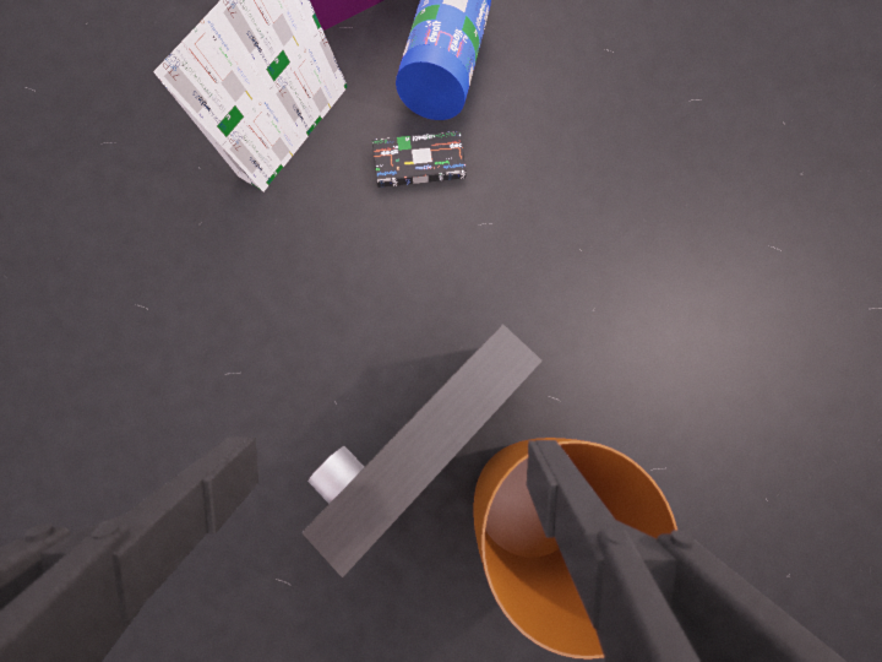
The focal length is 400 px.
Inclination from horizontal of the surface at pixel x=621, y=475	88 deg
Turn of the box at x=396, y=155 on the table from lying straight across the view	8 deg
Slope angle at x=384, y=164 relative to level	0 deg
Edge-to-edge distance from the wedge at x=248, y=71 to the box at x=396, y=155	5.0 cm
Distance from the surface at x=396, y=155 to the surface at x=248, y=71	10.9 cm
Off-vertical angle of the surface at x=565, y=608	3 deg
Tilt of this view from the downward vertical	12 deg
